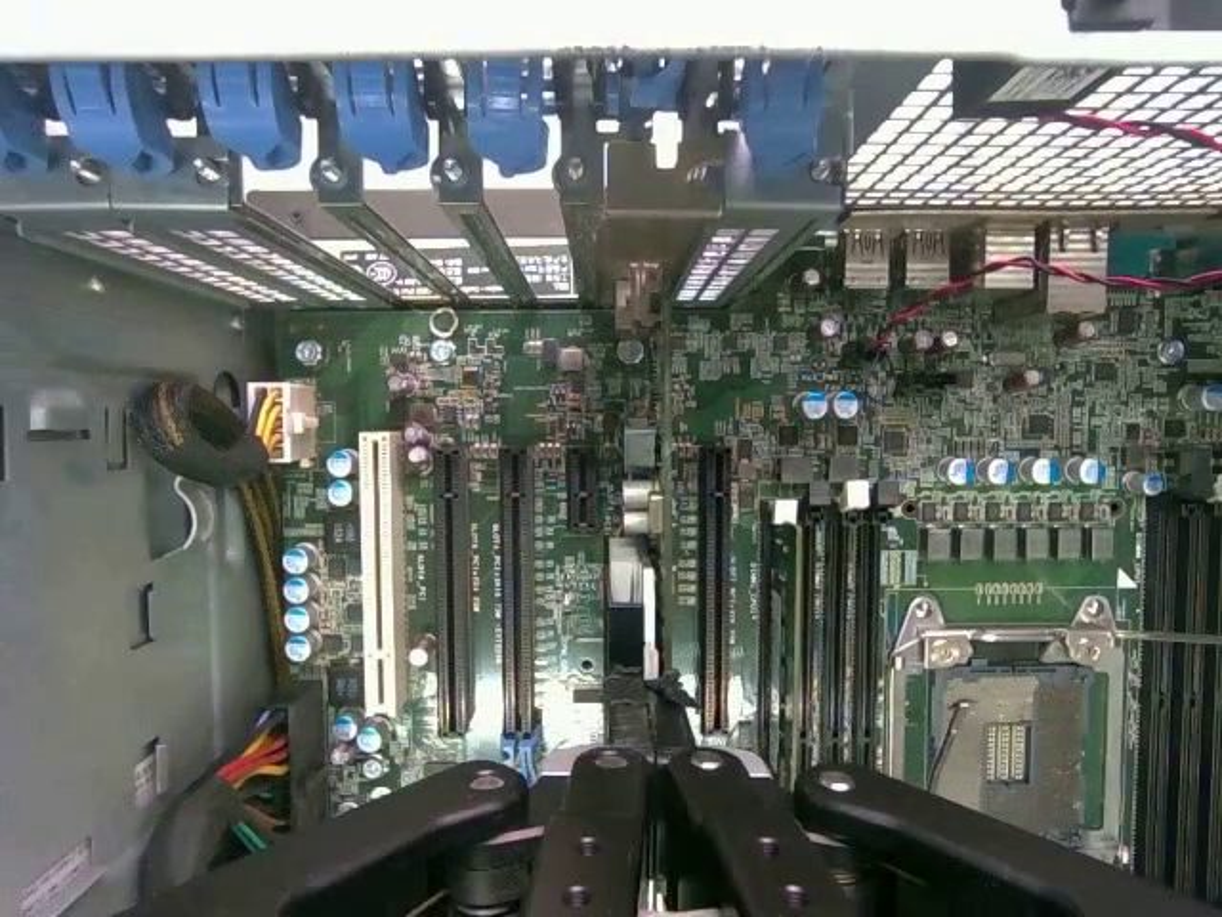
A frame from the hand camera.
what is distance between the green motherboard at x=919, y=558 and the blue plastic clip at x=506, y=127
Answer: 18.6 cm
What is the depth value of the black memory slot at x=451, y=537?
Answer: 23.4 cm
